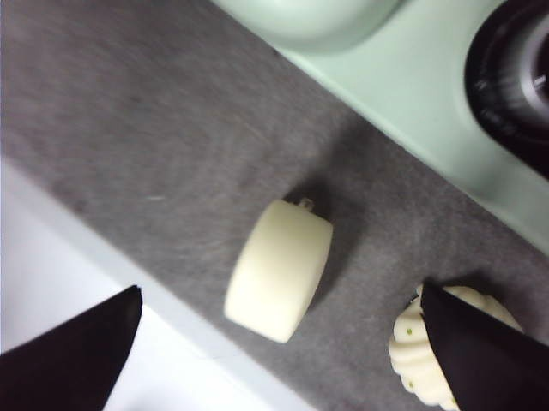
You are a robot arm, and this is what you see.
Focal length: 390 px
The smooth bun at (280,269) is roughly 36 millimetres across.
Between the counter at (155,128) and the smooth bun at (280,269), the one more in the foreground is the smooth bun.
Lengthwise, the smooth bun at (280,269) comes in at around 66 millimetres.
